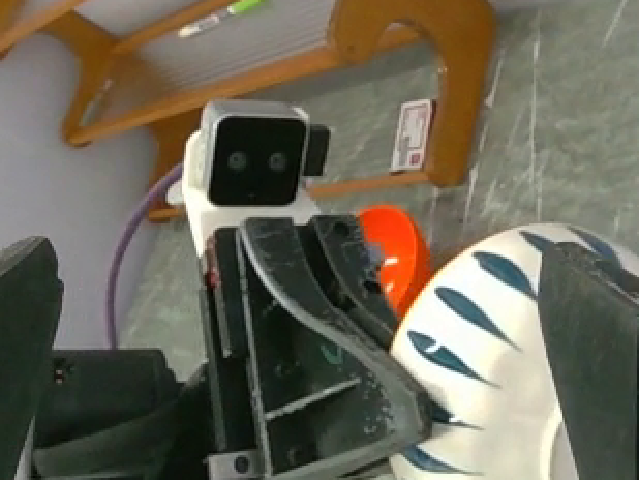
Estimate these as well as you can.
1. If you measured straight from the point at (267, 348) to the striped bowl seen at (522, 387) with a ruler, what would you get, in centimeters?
around 10.6 centimeters
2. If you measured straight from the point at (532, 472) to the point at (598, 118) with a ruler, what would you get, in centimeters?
around 44.0 centimeters
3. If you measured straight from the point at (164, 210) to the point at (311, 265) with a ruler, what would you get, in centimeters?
around 72.5 centimeters
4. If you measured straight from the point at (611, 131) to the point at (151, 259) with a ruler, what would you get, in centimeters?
around 62.2 centimeters
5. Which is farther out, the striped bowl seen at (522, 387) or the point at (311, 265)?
the point at (311, 265)
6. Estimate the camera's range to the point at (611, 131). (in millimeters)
around 601 millimeters
